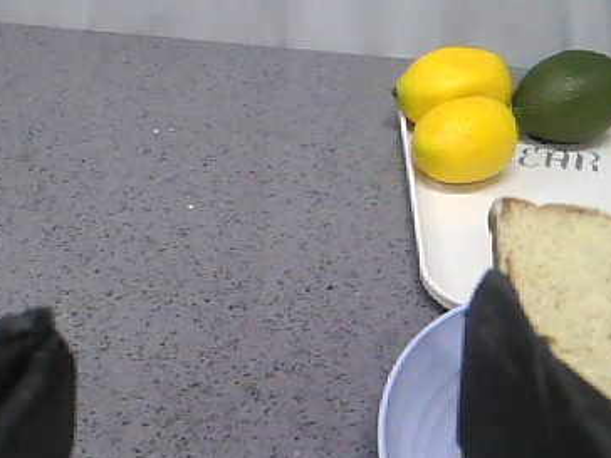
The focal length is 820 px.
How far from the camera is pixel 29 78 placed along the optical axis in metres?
0.653

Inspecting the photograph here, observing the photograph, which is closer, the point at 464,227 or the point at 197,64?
the point at 464,227

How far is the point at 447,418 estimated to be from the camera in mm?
377

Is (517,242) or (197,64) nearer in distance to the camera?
(517,242)

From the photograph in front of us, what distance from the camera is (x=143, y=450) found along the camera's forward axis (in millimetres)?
355

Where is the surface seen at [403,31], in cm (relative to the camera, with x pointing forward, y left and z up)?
(73.8, -8.9, 17.9)

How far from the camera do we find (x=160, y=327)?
1.374 ft

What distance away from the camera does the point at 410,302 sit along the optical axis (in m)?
0.451

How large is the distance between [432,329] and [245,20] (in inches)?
17.20

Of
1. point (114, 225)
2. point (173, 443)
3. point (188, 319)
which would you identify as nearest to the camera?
point (173, 443)

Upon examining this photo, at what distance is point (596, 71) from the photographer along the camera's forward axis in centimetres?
58.3

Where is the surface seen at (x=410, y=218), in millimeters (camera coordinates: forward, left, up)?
(521, -66, 6)

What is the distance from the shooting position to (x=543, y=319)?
0.339 m

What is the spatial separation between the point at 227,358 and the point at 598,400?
326mm

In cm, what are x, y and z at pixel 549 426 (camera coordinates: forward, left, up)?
(9.1, -2.6, -2.1)

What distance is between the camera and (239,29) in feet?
2.427

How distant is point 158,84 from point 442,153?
255 millimetres

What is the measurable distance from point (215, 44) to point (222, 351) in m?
0.408

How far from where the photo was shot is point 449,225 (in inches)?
20.36

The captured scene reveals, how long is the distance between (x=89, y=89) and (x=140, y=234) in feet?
0.682

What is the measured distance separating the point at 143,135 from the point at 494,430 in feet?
1.675

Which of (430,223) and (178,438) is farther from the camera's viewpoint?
(430,223)

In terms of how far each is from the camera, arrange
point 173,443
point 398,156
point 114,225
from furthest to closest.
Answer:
point 398,156, point 114,225, point 173,443
